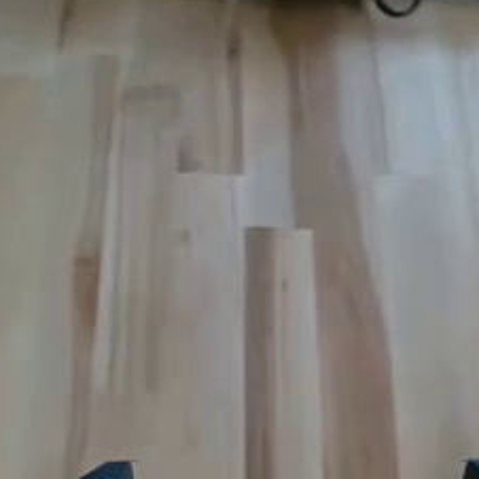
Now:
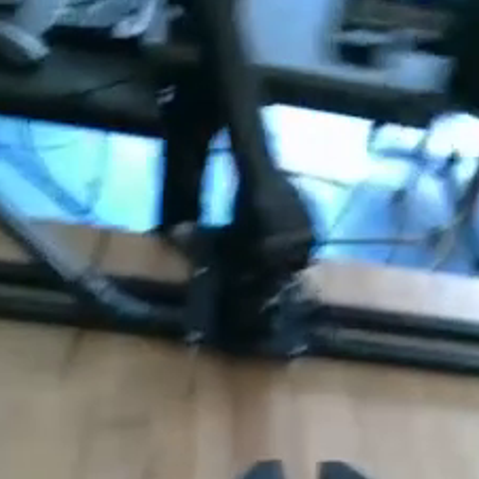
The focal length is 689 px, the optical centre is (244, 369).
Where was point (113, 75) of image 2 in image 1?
out of view
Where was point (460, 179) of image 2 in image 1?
out of view
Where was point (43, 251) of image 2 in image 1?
out of view
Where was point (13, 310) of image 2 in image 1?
out of view
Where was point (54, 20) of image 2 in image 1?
out of view
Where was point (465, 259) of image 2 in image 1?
out of view
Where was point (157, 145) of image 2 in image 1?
out of view
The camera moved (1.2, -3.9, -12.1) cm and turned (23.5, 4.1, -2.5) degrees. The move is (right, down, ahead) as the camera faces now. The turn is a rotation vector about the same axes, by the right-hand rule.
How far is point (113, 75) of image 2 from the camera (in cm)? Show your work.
In image 1: out of view, so can't triangulate
Depth ≈ 98.0 cm
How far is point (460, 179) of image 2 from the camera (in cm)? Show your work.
In image 1: out of view, so can't triangulate
Depth ≈ 293.1 cm
